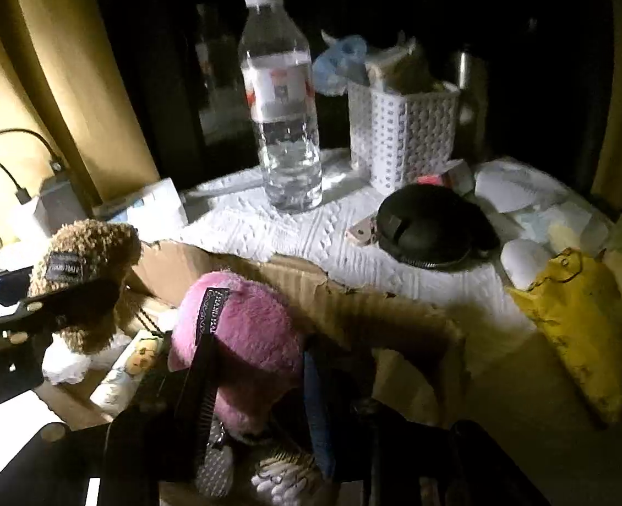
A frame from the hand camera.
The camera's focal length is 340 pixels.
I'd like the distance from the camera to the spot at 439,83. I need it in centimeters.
Close to 32.2 cm.
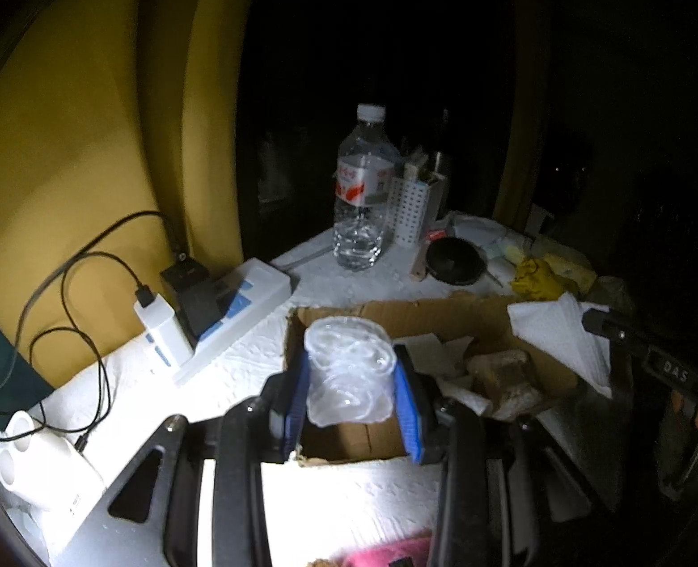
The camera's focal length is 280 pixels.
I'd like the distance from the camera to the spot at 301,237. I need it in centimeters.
Close to 45.1 cm.
